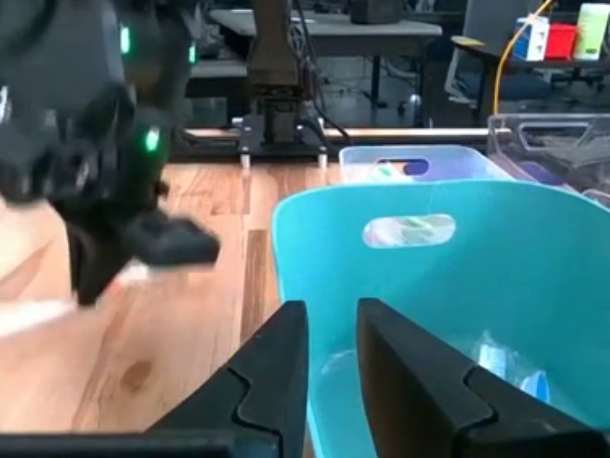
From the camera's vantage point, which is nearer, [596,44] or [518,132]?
[518,132]

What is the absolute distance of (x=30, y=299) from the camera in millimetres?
410

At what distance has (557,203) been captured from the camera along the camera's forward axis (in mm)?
323

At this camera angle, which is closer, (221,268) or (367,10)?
(221,268)

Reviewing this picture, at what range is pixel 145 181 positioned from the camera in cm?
33.1

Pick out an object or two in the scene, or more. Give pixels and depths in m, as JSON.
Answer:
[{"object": "green basin", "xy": [490, 260], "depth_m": 0.349}]

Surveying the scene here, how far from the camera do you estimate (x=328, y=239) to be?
1.042 feet

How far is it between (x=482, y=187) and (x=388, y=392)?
277mm

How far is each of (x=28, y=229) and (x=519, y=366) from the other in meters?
0.466

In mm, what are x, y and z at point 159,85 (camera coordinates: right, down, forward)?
(-87, -86, 312)

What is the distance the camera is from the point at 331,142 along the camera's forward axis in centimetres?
77.7

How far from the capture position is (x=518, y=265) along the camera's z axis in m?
0.344

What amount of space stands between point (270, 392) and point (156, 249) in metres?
0.247

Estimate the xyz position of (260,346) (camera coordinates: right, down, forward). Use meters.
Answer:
(-0.007, 0.018, 0.081)

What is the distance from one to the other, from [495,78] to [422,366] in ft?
8.188

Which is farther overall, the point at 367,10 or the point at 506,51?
the point at 506,51

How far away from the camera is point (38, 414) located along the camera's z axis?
301mm

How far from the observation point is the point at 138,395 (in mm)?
317
